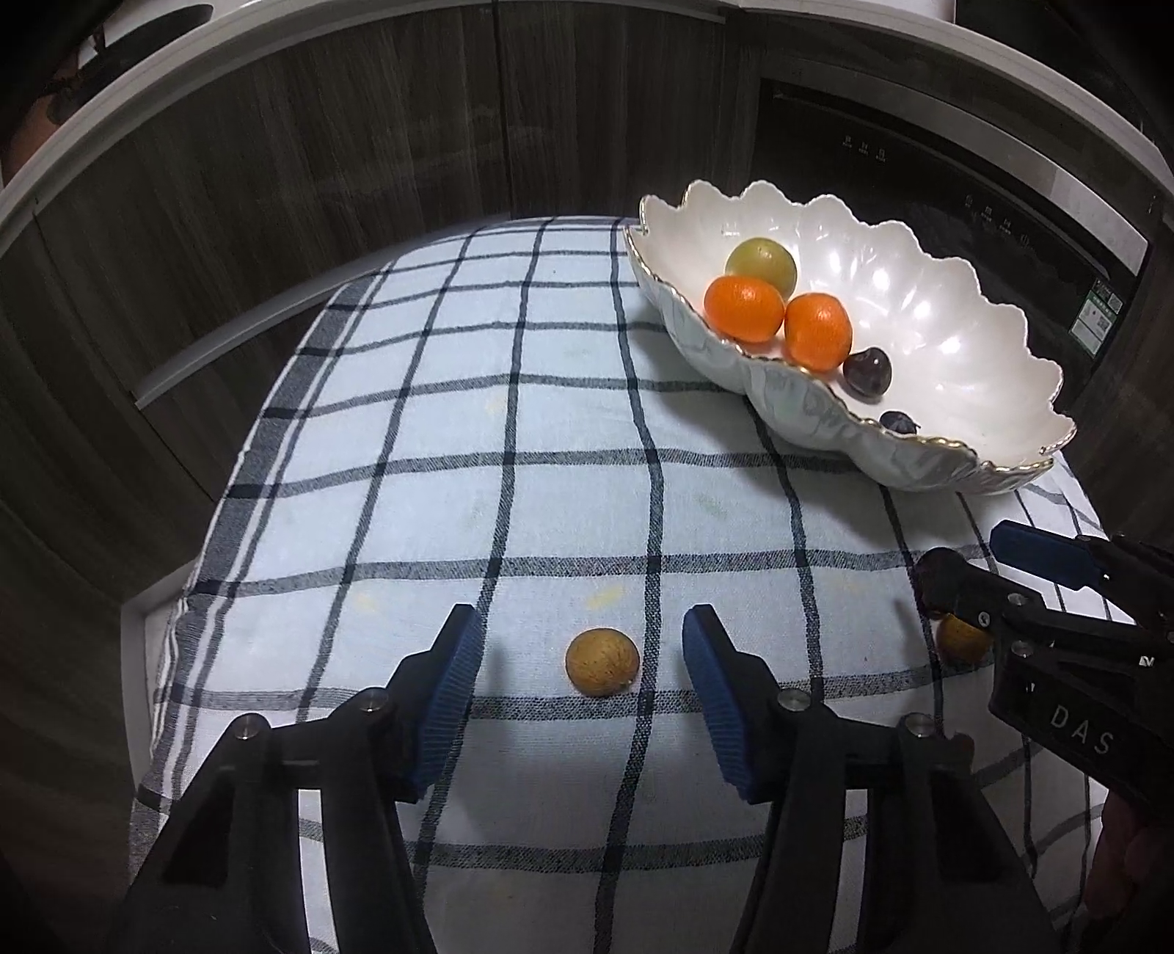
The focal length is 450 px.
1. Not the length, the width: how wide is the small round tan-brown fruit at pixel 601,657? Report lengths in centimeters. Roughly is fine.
About 2 centimetres
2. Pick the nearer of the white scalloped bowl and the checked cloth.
The checked cloth
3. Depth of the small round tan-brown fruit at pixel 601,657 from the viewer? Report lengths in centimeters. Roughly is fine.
About 13 centimetres
